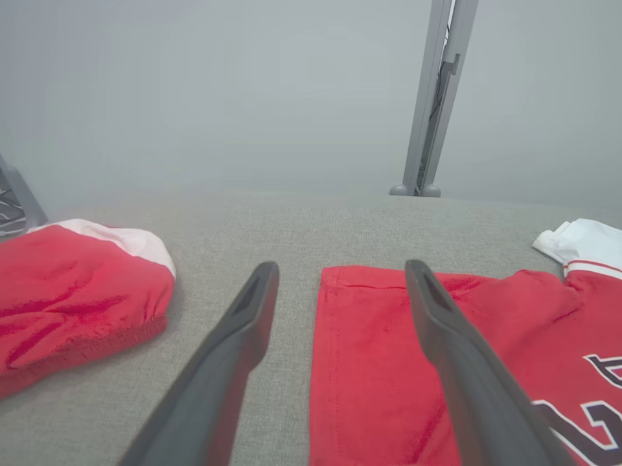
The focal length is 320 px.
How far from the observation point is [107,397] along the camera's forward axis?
0.699ft

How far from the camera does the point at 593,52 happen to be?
0.50 metres

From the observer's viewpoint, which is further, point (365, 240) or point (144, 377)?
point (365, 240)

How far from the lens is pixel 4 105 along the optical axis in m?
0.75

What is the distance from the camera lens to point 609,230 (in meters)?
0.31

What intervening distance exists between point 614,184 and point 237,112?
82.7cm

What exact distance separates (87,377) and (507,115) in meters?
0.73

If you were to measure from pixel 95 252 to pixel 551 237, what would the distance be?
1.492ft

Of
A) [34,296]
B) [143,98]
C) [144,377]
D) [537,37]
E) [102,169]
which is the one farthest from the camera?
[102,169]

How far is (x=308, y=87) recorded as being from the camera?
2.036 feet

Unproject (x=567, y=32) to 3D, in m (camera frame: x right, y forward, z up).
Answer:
(0.438, 0.493, 0.348)

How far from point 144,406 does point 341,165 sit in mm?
589

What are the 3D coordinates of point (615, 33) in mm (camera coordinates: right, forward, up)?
(518, 474, 347)

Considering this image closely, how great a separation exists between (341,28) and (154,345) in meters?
0.56

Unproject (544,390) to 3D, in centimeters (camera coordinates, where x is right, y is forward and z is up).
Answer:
(15.5, 18.7, -10.6)

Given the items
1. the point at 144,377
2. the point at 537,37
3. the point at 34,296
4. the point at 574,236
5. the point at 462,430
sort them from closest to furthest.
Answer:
1. the point at 462,430
2. the point at 144,377
3. the point at 34,296
4. the point at 574,236
5. the point at 537,37

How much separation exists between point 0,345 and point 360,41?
610mm

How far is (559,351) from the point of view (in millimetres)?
207

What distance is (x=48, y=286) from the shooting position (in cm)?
26.6

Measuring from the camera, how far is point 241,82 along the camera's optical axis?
0.64 metres

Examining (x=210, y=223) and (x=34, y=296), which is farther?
(x=210, y=223)

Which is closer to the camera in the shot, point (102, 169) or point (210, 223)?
point (210, 223)

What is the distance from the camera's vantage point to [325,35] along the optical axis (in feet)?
1.85
